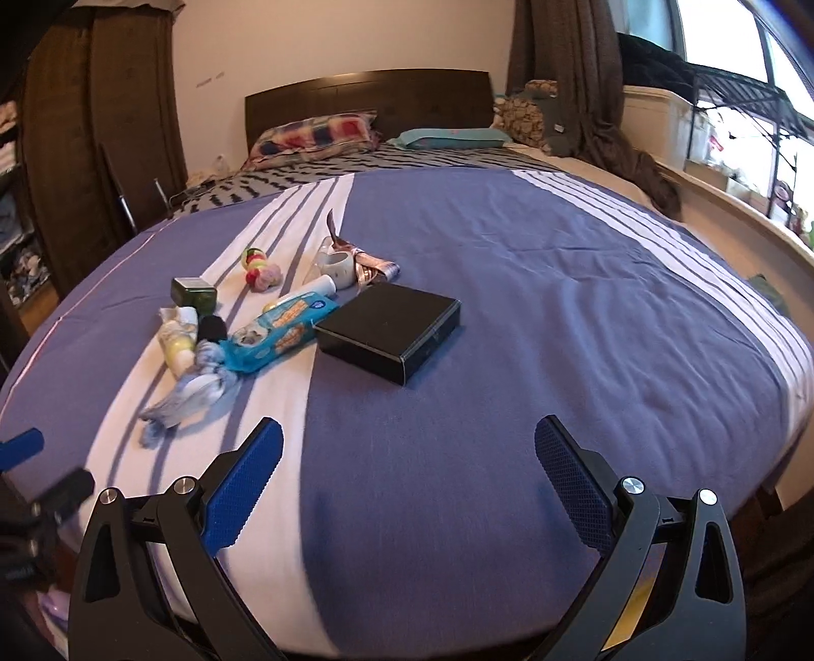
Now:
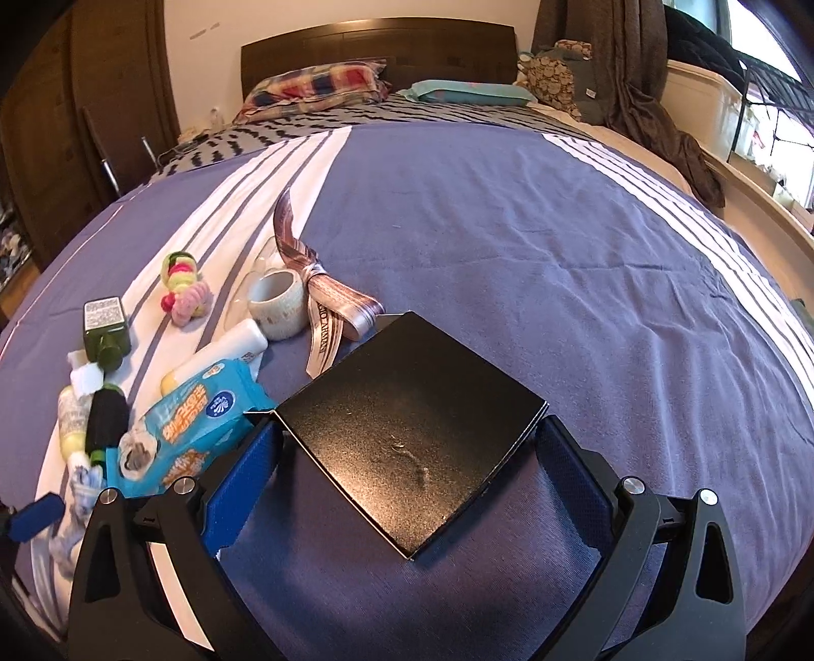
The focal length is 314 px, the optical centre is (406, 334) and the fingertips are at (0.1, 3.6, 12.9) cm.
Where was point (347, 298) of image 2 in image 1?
[380, 261]
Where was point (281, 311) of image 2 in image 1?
[343, 269]
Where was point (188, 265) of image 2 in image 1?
[262, 256]
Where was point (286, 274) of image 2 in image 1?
[340, 253]
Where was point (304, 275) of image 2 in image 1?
[353, 252]
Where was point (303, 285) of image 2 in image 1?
[353, 257]
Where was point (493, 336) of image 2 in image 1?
[460, 276]
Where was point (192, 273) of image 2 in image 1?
[265, 261]
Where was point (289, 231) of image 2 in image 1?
[335, 235]
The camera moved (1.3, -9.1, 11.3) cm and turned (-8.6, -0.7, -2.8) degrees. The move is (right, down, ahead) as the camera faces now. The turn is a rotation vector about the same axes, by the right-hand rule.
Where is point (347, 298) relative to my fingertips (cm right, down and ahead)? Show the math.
Match in image 1: (380, 261)
Lens distortion: small
With the camera's turn undone = (380, 261) rotated by (8.6, 0.7, 2.8) degrees = (388, 208)
Disparity in y = 208 - 298 = -90 px
Pixels from centre = 208 - 334 = -126 px
Depth = (focal length * move down - pixels from centre * move ahead) / disparity = (314 * (-9.1) - (-126) * 11.3) / (-90) = (-2857.4 - (-1423.8)) / (-90) = -1433.6 / (-90) = 15.9 cm
Right of the camera = (x - centre x) * depth / focal length = (347 - 406) * 15.9 / 314 = -3.0 cm
Down from the camera = (y - centre y) * depth / focal length = (298 - 334) * 15.9 / 314 = -1.8 cm
From the fingertips = (right, down, depth) - fingertips = (-3.0, -1.8, 15.9) - (0.1, 3.6, 12.9) = (-3.1, -5.4, 3.0) cm
Between the fingers? no
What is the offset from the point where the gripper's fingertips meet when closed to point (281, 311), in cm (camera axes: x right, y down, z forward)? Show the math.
Match in image 1: (343, 269)
Lens distortion: small
With the camera's turn undone = (343, 269) rotated by (8.6, 0.7, 2.8) degrees = (349, 215)
Disparity in y = 215 - 311 = -96 px
Pixels from centre = 215 - 334 = -119 px
Depth = (focal length * move down - pixels from centre * move ahead) / disparity = (314 * (-9.1) - (-119) * 11.3) / (-96) = (-2857.4 - (-1344.7)) / (-96) = -1512.7 / (-96) = 15.8 cm
Right of the camera ~ -6.7 cm
Down from the camera ~ -1.3 cm
From the fingertips = (right, down, depth) - fingertips = (-6.7, -1.3, 15.8) - (0.1, 3.6, 12.9) = (-6.8, -4.9, 2.9) cm
Between the fingers? no
